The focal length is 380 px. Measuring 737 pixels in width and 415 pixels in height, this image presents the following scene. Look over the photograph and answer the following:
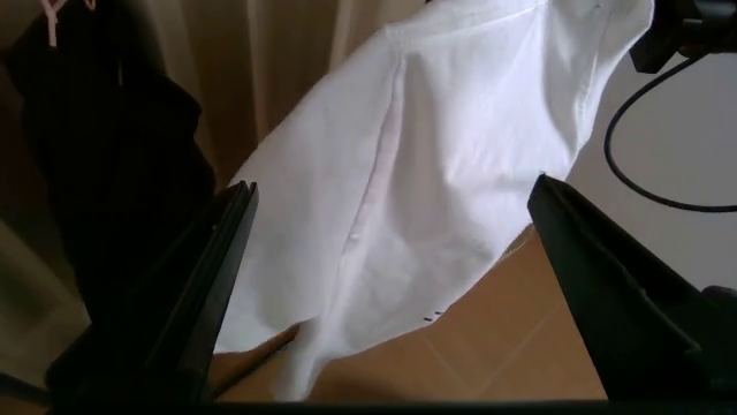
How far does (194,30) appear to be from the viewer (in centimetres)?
59.4

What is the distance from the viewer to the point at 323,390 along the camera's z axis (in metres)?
1.155

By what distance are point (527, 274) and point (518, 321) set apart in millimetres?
222

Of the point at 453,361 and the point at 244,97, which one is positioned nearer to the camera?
the point at 244,97

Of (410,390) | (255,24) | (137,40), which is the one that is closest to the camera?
(137,40)

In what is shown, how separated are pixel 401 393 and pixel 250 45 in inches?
42.85

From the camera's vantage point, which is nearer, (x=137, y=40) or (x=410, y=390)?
(x=137, y=40)

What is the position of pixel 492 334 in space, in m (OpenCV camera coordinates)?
(0.466, 0.473, 1.389)

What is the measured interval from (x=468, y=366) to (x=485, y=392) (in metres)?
0.097

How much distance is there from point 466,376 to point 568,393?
1.171ft

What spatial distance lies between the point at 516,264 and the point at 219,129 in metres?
1.305

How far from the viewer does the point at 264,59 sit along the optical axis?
0.698 metres

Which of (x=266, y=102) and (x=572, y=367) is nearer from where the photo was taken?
(x=266, y=102)

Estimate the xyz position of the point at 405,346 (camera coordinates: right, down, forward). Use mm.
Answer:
(136, 484, 1306)

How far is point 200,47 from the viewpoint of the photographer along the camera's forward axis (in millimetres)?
622

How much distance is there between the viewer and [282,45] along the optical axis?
695 millimetres

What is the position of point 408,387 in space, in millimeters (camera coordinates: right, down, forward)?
(136, 595, 1233)

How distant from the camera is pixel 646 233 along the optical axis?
1.338 m

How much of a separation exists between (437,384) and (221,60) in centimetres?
115.0

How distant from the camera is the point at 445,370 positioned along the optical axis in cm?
128.5

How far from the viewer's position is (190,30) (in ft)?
1.940

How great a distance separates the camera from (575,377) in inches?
52.41

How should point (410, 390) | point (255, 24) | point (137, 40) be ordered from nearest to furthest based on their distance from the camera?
point (137, 40), point (255, 24), point (410, 390)
